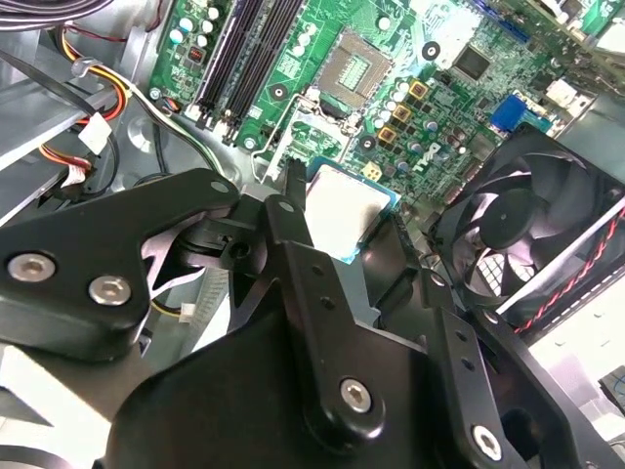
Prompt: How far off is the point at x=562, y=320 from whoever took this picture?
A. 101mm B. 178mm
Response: B.

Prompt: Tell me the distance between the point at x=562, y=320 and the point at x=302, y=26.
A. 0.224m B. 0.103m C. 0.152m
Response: A.

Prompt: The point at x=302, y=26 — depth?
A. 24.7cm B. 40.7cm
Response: A.

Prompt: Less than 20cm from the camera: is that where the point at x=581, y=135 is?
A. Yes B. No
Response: B.

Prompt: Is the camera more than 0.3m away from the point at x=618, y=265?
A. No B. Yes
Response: A.

